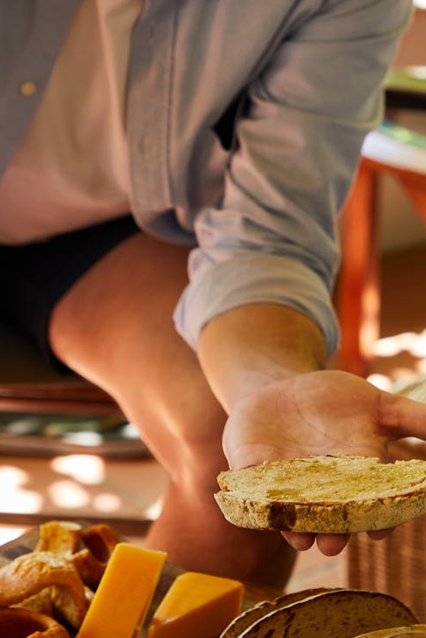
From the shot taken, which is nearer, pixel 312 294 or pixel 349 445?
pixel 349 445

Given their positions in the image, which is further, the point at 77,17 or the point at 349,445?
the point at 77,17

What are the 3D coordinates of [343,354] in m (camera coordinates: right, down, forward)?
(0.33, 0.09, 3.17)

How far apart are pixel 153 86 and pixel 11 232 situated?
321 mm

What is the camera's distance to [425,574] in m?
1.96

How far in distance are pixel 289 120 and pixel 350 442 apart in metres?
0.58

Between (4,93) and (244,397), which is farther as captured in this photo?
(4,93)

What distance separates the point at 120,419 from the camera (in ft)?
9.20

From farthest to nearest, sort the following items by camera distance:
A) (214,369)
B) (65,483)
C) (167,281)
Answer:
(65,483) > (167,281) > (214,369)

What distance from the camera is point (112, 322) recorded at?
1.71m

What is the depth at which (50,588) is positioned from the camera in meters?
1.20

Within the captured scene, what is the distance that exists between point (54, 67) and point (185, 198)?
25 cm

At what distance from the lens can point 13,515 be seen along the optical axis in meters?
2.04

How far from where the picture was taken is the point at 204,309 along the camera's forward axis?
5.06ft

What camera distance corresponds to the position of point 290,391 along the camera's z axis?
126cm

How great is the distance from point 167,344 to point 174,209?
228mm

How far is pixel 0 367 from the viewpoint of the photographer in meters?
1.78

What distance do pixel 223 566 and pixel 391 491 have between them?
0.53m

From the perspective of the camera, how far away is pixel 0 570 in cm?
127

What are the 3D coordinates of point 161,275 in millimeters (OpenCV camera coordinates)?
(-71, -60, 1738)

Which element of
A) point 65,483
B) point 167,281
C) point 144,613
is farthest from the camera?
point 65,483

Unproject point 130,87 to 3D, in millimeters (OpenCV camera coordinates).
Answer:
(-109, -306, 1680)

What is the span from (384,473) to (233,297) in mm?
473
